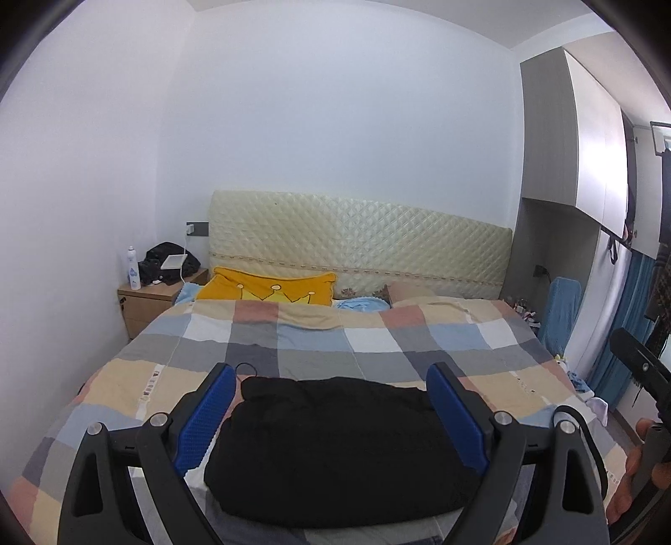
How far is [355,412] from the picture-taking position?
44.3 centimetres

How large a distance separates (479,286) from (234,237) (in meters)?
1.442

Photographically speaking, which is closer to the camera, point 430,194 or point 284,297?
point 284,297

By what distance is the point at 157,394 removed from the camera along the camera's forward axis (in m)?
0.544

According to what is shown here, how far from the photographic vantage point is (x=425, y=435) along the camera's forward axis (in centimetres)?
40.5

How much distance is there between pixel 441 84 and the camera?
3.457 ft

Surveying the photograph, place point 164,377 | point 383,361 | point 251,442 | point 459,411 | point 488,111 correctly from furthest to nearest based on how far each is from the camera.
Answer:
point 488,111
point 383,361
point 164,377
point 251,442
point 459,411

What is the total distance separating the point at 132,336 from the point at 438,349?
1.581 m

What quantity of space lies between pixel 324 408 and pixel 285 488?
0.173 m

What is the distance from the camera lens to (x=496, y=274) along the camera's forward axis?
4.488ft

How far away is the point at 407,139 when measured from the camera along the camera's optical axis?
1203 millimetres

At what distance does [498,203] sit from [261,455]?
173.4cm

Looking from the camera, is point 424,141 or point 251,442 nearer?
point 251,442

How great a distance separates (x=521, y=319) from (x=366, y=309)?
86.0 centimetres

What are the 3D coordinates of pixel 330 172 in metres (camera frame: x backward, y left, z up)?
(-1.275, 0.013, 0.643)

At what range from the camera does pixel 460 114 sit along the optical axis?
1.123 m

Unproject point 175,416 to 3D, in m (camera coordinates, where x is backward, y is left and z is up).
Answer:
(-0.070, 0.055, -0.043)

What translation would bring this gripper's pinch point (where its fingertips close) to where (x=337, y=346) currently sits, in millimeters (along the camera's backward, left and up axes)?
(-791, -17, -156)

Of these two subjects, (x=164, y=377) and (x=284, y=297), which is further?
(x=284, y=297)

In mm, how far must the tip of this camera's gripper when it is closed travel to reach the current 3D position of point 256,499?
345

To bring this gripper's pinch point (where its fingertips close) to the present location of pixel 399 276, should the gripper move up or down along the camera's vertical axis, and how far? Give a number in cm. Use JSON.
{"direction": "up", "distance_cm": 12.3}

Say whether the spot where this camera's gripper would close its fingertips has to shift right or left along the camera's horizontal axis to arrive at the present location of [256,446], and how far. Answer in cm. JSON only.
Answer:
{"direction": "left", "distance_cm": 12.2}

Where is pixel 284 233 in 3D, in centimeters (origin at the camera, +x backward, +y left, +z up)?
(-128.5, 24.4, 30.7)

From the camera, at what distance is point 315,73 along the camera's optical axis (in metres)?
1.059

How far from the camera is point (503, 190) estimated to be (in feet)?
4.234

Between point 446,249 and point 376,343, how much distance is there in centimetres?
73.5

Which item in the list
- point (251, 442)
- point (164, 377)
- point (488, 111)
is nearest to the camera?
point (251, 442)
